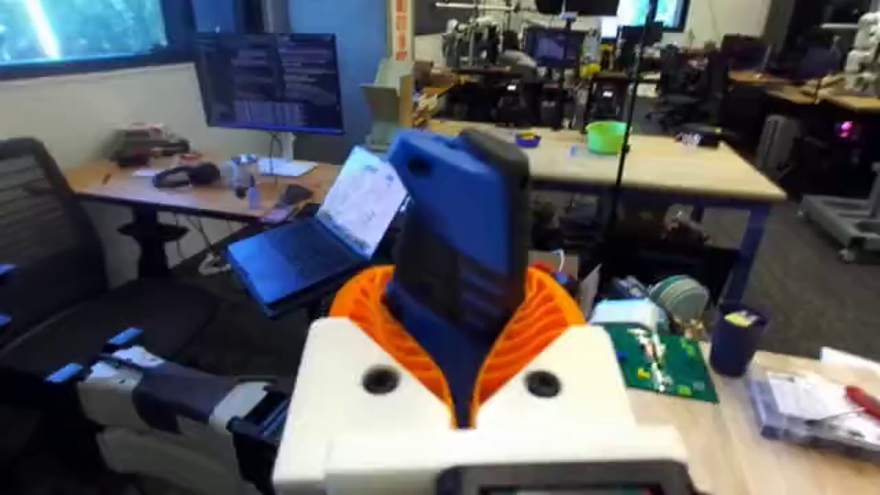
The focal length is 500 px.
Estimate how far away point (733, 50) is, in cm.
607.5
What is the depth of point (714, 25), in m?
6.046
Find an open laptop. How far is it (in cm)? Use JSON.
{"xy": [332, 227], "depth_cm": 126.3}
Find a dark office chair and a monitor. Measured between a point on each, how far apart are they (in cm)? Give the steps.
Dark office chair: pixel (35, 248), depth ≈ 161.1 cm
Monitor: pixel (271, 80), depth ≈ 196.2 cm
Offset across the image ≈ 91.1 cm
Depth offset = 196.2 − 161.1 = 35.1 cm
Total distance = √(offset across the image² + depth offset²) = √(91.1² + 35.1²) = 97.6 cm
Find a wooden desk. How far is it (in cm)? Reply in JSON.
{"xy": [194, 186], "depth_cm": 189.9}
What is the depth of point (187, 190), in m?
1.851
